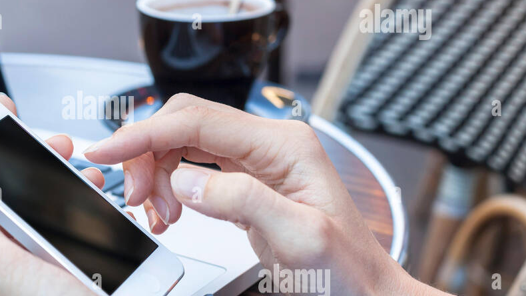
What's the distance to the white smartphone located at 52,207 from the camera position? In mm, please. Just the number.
567

